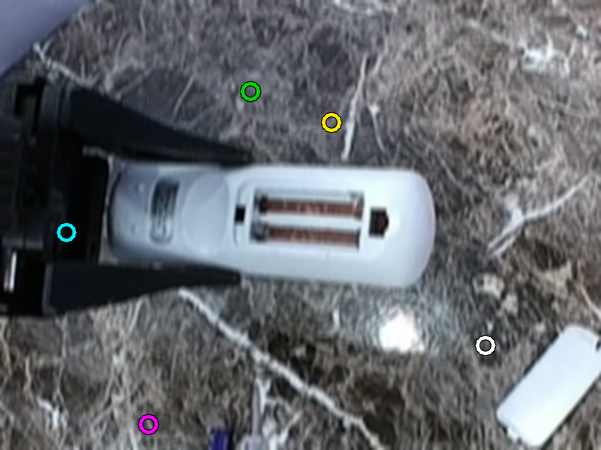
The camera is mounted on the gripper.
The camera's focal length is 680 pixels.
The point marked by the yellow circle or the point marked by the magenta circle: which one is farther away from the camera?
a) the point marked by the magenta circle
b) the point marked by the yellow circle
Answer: b
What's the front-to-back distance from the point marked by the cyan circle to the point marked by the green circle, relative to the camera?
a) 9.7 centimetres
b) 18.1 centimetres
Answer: b
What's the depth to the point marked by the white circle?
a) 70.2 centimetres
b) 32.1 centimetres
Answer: b
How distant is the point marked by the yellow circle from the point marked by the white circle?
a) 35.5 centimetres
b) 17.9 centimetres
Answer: b
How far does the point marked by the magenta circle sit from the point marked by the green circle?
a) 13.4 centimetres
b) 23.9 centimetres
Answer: b
